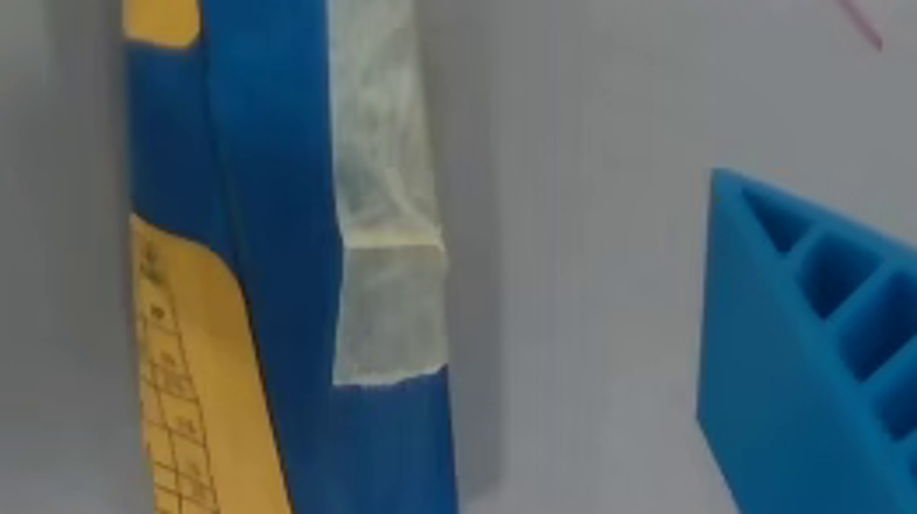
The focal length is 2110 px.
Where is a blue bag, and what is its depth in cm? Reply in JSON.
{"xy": [285, 197], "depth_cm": 21.8}
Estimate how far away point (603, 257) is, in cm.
25.9
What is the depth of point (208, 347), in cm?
23.4
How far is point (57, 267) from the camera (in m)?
0.26
